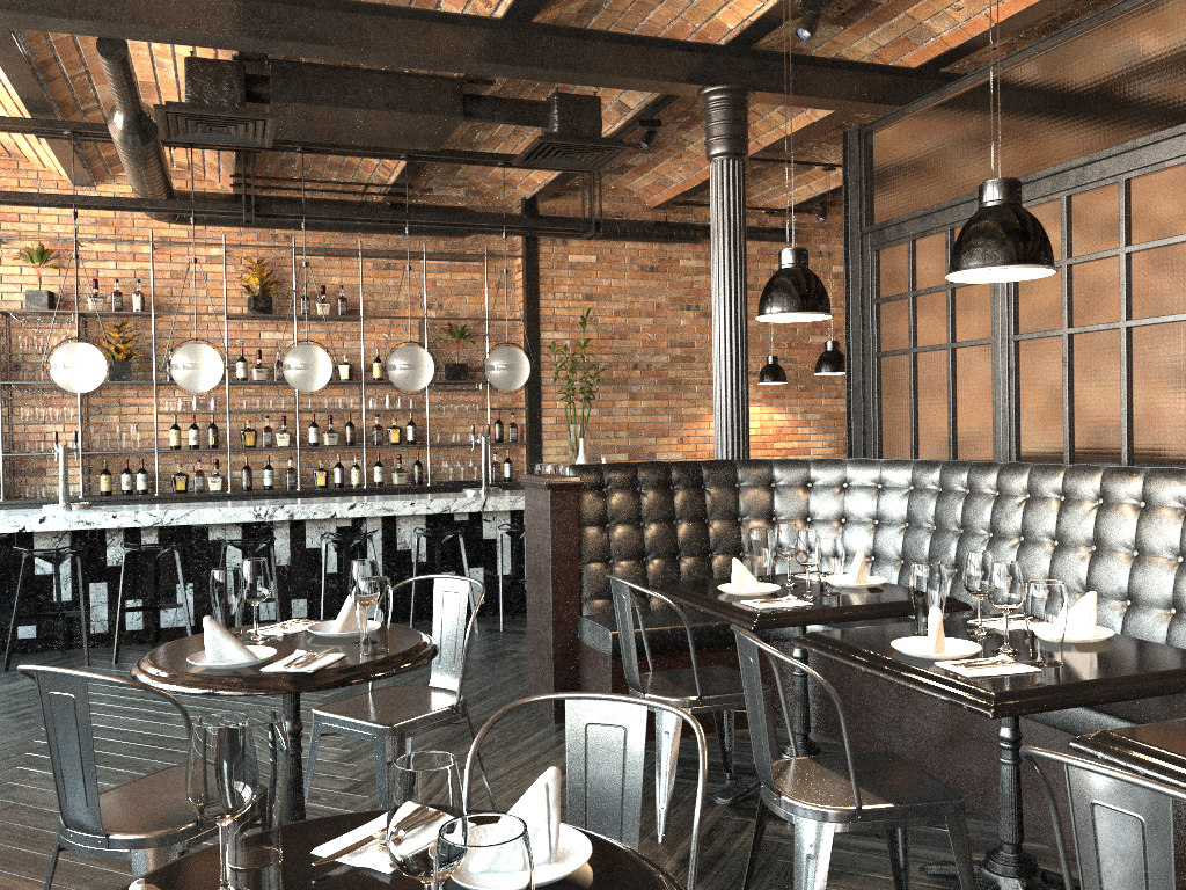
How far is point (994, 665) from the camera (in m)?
2.579
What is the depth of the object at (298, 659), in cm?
280.0
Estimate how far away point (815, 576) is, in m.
4.163
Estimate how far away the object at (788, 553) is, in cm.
395.0
